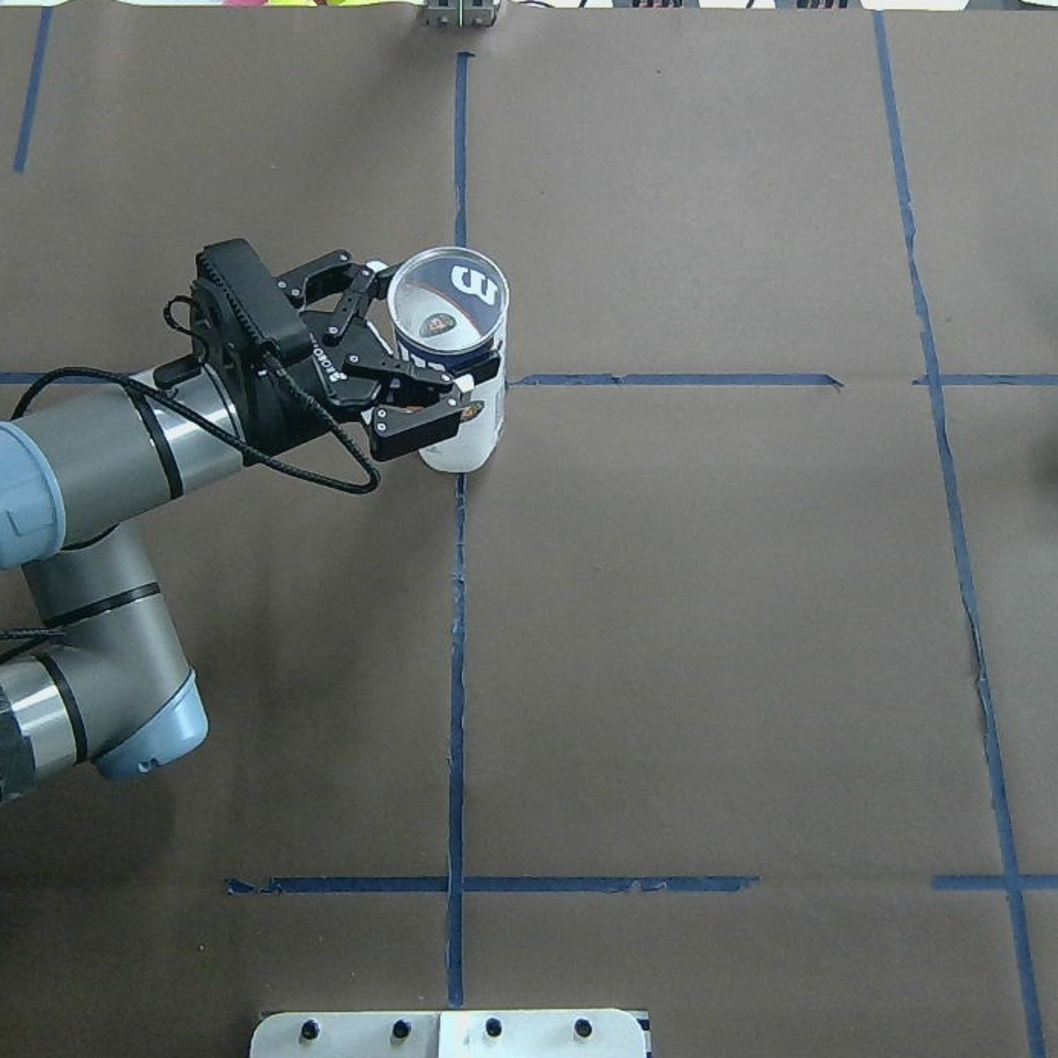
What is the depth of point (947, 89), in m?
1.01
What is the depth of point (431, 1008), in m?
0.72
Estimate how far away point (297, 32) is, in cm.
102.8
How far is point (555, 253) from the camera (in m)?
0.94
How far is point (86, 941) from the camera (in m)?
0.74
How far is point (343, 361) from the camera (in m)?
0.66
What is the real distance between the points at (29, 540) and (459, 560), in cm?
35.2
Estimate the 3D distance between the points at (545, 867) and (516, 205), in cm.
56.4
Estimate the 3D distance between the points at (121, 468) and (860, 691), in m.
0.56
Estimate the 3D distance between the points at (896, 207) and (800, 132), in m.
0.11
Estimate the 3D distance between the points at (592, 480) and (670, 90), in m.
0.41
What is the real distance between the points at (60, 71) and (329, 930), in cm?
80.2
